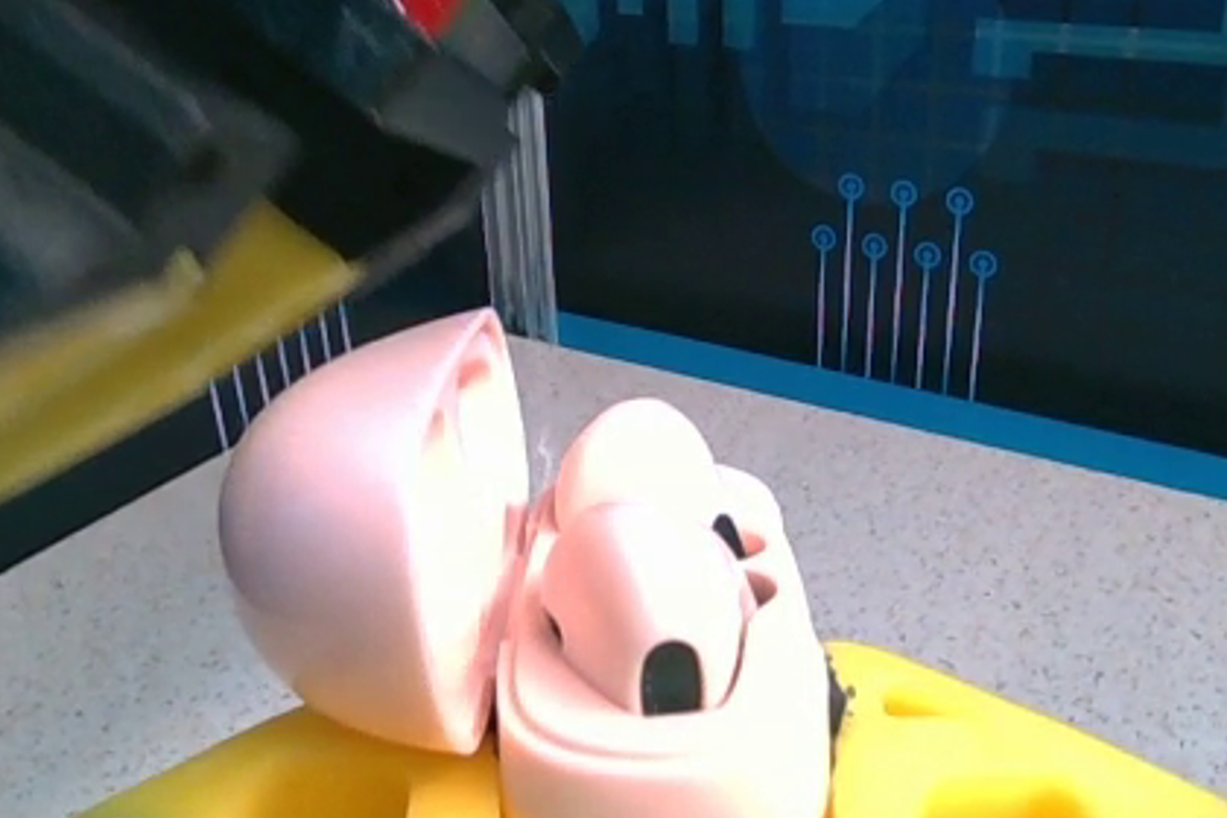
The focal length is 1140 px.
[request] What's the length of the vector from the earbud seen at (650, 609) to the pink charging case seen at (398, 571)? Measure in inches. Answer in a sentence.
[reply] As the crow flies, the earbud seen at (650, 609) to the pink charging case seen at (398, 571) is 0.6 inches.
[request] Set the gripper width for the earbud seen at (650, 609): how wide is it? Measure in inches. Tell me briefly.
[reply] Width-wise, the earbud seen at (650, 609) comes in at 0.5 inches.
